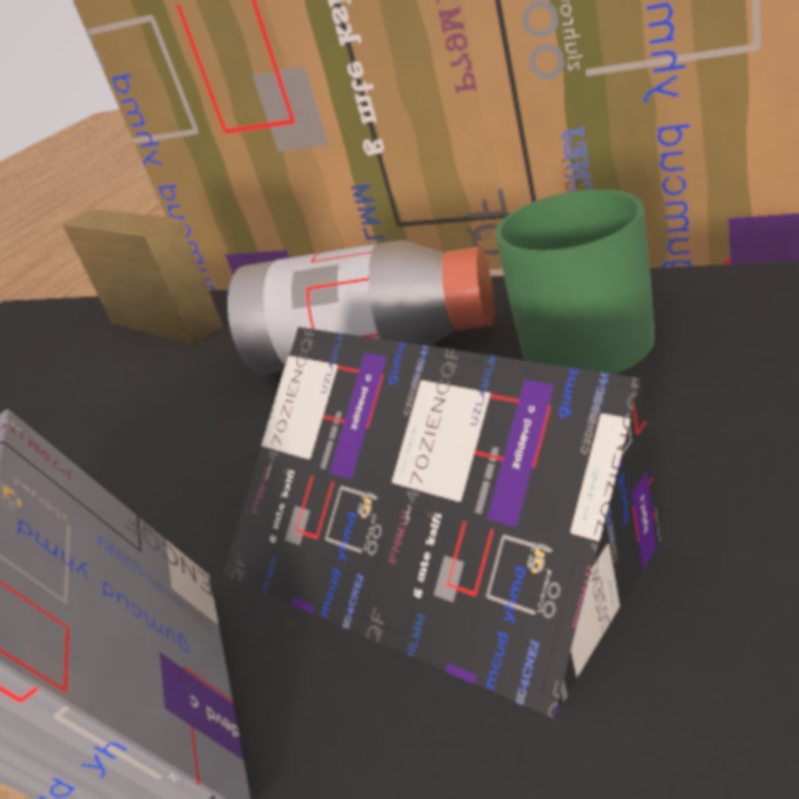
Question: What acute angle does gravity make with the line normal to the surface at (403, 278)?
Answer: 49 deg

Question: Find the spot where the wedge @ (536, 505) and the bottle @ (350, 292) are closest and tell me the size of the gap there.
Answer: 5 cm

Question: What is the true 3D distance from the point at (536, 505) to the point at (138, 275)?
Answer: 26 cm

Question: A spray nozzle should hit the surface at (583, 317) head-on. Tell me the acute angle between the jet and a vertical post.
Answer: 89 deg

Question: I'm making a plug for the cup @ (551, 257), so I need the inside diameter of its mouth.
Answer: 5 cm

